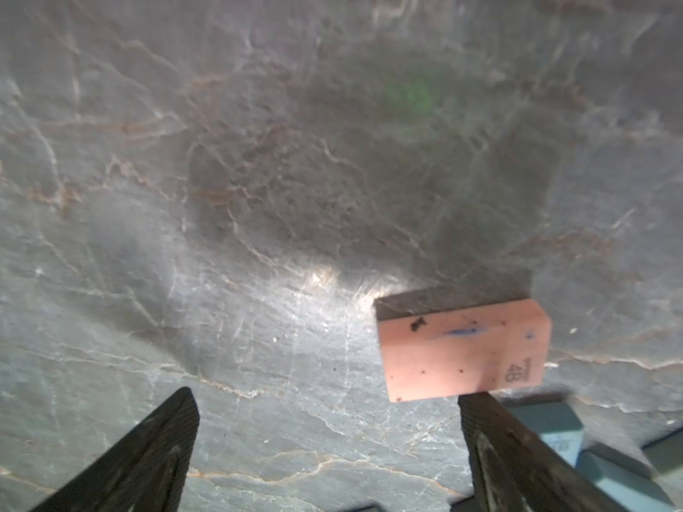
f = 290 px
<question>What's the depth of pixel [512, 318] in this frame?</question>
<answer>8.2 centimetres</answer>
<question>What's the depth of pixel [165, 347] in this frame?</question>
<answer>9.4 centimetres</answer>
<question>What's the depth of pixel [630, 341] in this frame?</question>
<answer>9.2 centimetres</answer>
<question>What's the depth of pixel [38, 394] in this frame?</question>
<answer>10.7 centimetres</answer>
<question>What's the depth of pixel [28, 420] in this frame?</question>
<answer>11.5 centimetres</answer>
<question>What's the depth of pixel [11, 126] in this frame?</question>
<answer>6.0 centimetres</answer>
